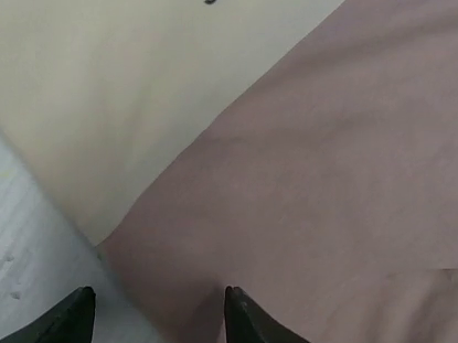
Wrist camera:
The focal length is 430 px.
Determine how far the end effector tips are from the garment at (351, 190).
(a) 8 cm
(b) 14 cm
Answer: (a)
